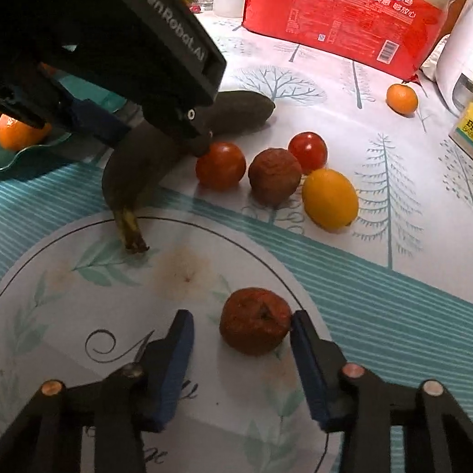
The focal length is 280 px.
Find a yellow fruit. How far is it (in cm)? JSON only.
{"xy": [330, 198], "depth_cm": 14.7}
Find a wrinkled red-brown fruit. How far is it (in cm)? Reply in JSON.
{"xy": [254, 326], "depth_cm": 10.6}
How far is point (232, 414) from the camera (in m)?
0.110
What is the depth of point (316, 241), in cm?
16.0
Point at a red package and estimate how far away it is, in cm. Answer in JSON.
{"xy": [346, 22], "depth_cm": 27.1}
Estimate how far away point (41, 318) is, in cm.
11.6
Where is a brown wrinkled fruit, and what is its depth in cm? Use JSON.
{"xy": [275, 177], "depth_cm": 14.8}
